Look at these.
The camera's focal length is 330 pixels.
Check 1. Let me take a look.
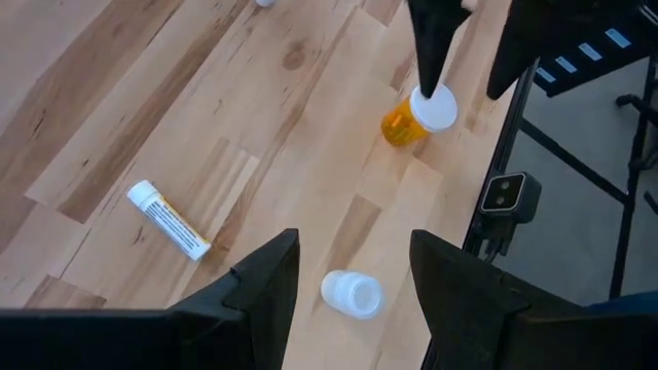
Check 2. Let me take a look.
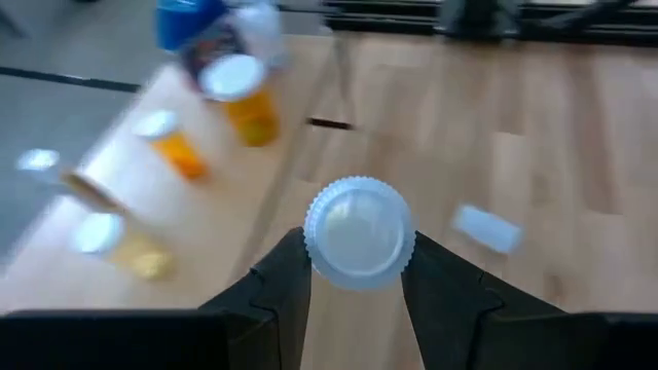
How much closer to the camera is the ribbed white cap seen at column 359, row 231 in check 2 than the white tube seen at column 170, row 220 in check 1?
0.162 meters
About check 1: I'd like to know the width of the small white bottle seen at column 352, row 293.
0.035 meters
